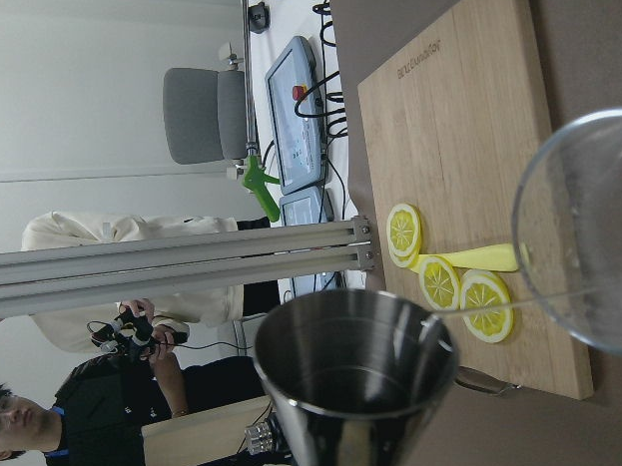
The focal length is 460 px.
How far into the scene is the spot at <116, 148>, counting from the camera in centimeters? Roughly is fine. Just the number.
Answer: 239
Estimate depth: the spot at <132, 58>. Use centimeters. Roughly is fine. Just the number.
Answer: 246
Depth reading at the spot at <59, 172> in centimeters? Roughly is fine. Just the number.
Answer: 229
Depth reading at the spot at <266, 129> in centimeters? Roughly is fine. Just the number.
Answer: 121
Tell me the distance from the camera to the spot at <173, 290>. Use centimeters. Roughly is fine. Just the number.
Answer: 50
